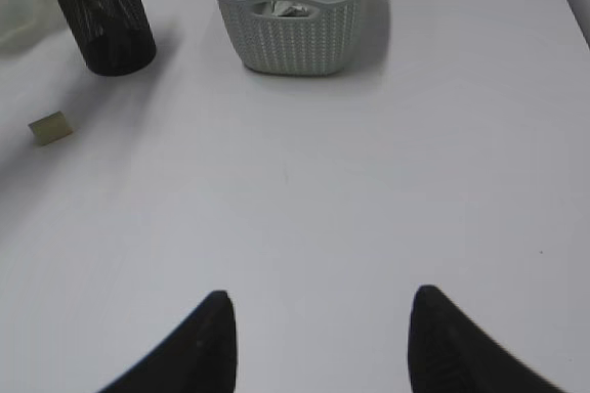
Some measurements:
If I slice the image with a vertical cut through the gripper, which piece, right or left, would not contain the yellow eraser?
Right.
If you faced the camera, which of your ears, left or right, would be farther from the yellow eraser?
Left.
